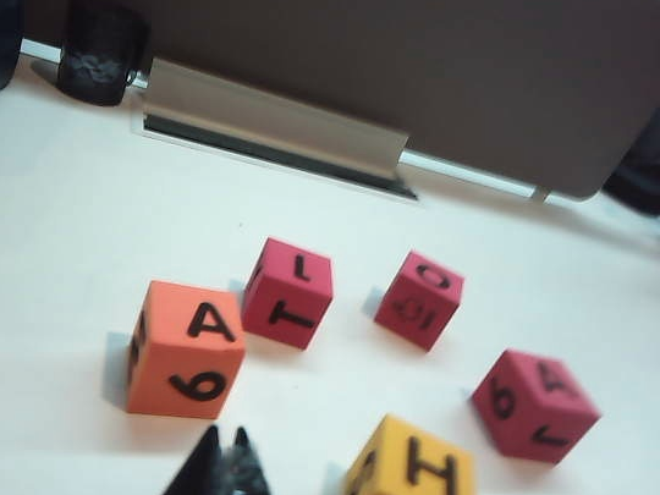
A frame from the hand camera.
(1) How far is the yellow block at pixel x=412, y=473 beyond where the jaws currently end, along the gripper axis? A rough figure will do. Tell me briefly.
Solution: Something like 108 mm.
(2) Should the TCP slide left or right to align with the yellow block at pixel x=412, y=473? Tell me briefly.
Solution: Right for the yellow block at pixel x=412, y=473.
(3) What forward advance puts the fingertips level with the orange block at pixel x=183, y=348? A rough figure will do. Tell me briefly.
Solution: 149 mm ahead.
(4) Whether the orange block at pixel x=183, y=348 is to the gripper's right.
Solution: No.
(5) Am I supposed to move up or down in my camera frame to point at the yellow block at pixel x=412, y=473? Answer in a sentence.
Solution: I'd say down.
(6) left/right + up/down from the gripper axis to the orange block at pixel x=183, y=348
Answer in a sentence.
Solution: You'd move 40 mm left and 110 mm down.
